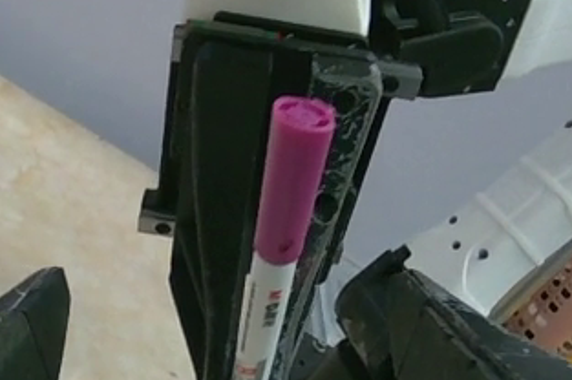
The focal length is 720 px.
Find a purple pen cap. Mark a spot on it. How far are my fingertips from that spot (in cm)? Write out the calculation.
Where the fingertips would meet: pixel (229, 285), depth ≈ 14.9 cm
Purple pen cap: pixel (302, 123), depth ≈ 13.0 cm
Ahead = object depth - fingertip depth = 13.0 - 14.9 = -1.9 cm
Right of the fingertips ≈ 1.3 cm
Down from the fingertips ≈ -3.2 cm
Total distance = √(ahead² + right² + down²) = √((-1.9)² + 1.3² + (-3.2)²) = 3.9 cm
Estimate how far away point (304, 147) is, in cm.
13.1
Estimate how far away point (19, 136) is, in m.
0.654
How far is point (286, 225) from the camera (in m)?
0.146
